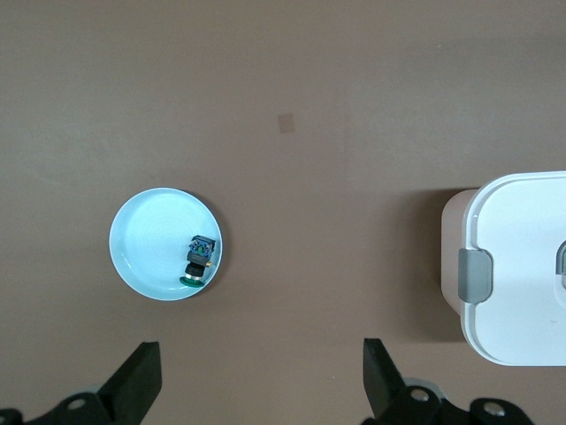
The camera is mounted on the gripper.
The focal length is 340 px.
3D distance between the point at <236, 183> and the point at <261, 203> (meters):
0.05
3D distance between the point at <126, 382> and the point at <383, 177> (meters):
0.49
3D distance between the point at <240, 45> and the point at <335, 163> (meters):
0.24
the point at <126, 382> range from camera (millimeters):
117
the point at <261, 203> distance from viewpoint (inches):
22
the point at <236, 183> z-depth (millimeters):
555
